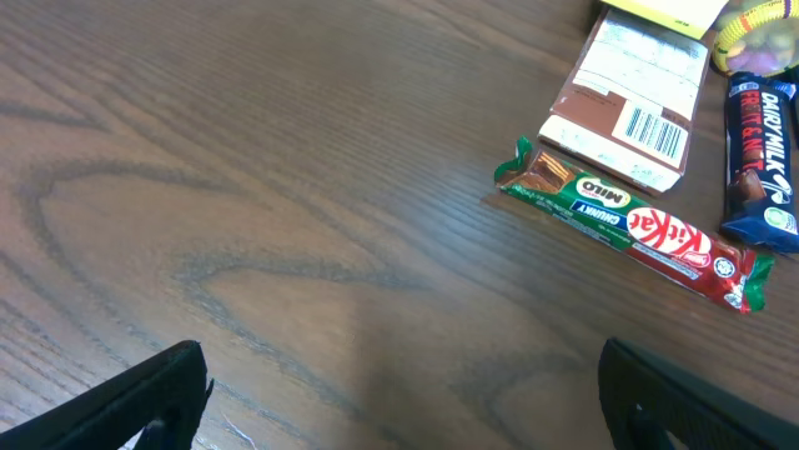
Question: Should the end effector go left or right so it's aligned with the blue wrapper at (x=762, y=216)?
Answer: right

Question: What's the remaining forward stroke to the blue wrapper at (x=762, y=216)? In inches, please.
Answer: 5 inches

